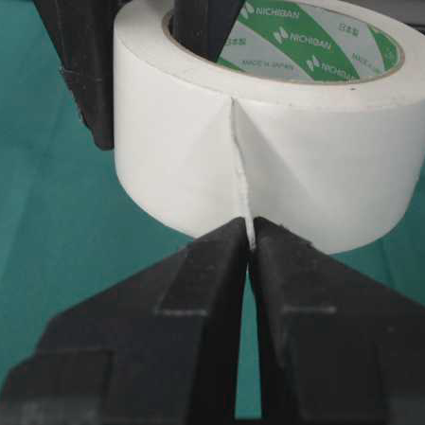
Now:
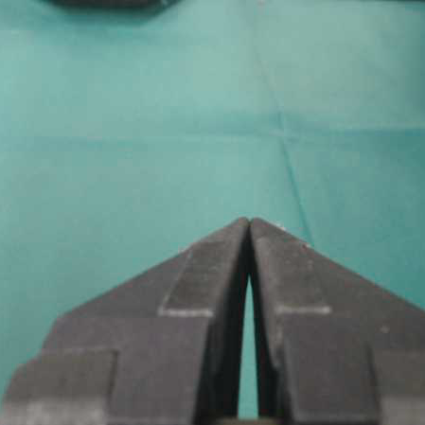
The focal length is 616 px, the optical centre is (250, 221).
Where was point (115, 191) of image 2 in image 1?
hidden
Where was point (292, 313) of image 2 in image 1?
on the gripper
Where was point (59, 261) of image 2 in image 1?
hidden
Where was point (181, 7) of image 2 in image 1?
hidden
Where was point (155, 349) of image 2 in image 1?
on the gripper
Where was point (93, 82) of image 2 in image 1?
hidden
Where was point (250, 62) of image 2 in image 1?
hidden
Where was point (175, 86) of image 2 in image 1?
hidden
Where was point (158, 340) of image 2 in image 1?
on the gripper
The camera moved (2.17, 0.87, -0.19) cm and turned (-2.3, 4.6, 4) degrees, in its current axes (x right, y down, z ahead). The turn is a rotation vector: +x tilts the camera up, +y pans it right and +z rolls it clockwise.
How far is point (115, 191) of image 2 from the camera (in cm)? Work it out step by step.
In image 1: hidden, so can't triangulate
Depth ≈ 40.5 cm
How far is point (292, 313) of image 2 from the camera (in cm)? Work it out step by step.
In image 1: it moves with the camera, so can't triangulate
Depth ≈ 8.5 cm
